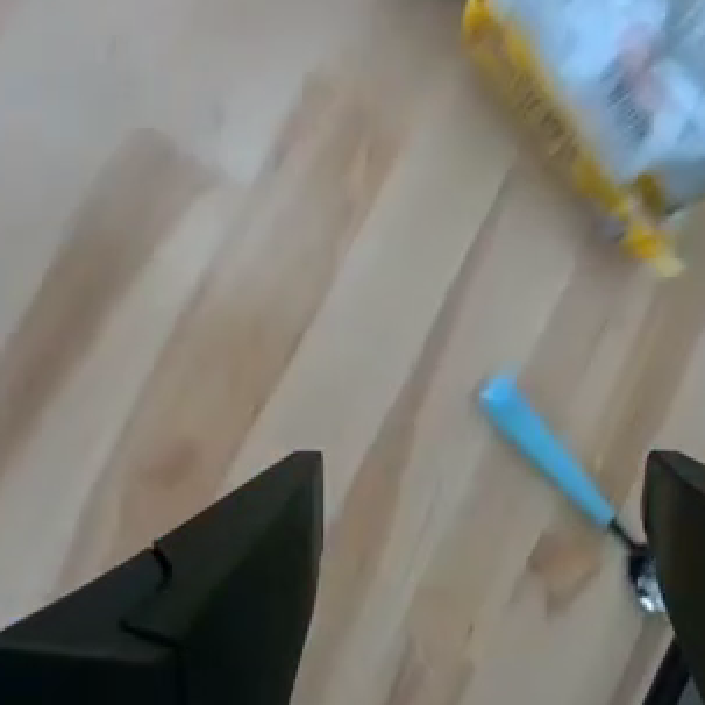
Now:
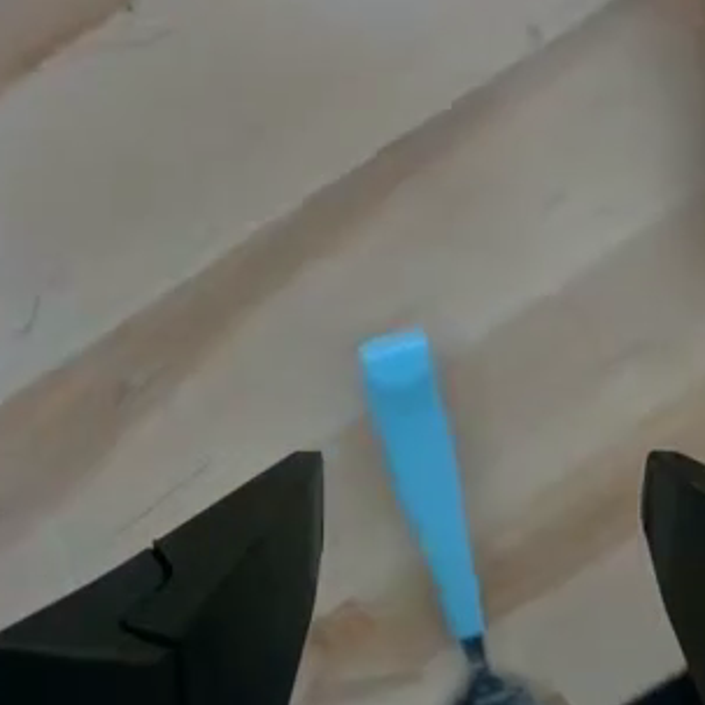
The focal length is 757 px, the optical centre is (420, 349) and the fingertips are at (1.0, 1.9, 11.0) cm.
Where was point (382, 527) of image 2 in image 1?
[538, 484]
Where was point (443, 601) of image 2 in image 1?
[587, 511]
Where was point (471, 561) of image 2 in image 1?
[590, 480]
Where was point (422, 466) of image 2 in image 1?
[537, 436]
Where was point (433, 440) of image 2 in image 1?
[535, 424]
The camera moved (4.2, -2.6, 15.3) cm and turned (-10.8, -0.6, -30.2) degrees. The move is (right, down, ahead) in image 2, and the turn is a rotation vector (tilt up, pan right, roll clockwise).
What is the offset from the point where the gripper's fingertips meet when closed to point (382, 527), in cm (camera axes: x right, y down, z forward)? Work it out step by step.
Match in image 1: (538, 484)
Lens distortion: small
Corrected for the turn = (538, 484) rotated by (10.8, 0.6, 30.2) degrees = (497, 388)
Parallax in y = 388 − 527 = -139 px
Pixels from centre = 388 − 349 = 39 px
Depth = (focal length × move down − pixels from centre × move ahead) ÷ parallax = (757 × (-2.6) − 39 × 15.3) ÷ (-139) = (-1968.2 − 596.7) ÷ (-139) = -2564.9 ÷ (-139) = 18.5 cm
Right of the camera = (x − centre x) × depth ÷ focal length = (382 − 420) × 18.5 ÷ 757 = -0.9 cm
Down from the camera = (y − centre y) × depth ÷ focal length = (527 − 349) × 18.5 ÷ 757 = 4.4 cm
From the fingertips = (right, down, depth) − fingertips = (-0.9, 4.4, 18.5) − (1.0, 1.9, 11.0) = (-1.9, 2.5, 7.5) cm
Would the fingertips close on that exact spot? no
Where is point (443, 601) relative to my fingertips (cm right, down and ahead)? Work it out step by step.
Match in image 1: (587, 511)
Lens distortion: small
Corrected for the turn = (587, 511) rotated by (10.8, 0.6, 30.2) degrees = (525, 434)
Parallax in y = 434 − 601 = -167 px
Pixels from centre = 434 − 349 = 85 px
Depth = (focal length × move down − pixels from centre × move ahead) ÷ parallax = (757 × (-2.6) − 85 × 15.3) ÷ (-167) = (-1968.2 − 1300.5) ÷ (-167) = -3268.7 ÷ (-167) = 19.6 cm
Right of the camera = (x − centre x) × depth ÷ focal length = (443 − 420) × 19.6 ÷ 757 = 0.6 cm
Down from the camera = (y − centre y) × depth ÷ focal length = (601 − 349) × 19.6 ÷ 757 = 6.5 cm
From the fingertips = (right, down, depth) − fingertips = (0.6, 6.5, 19.6) − (1.0, 1.9, 11.0) = (-0.4, 4.6, 8.6) cm
Would the fingertips close on that exact spot? no
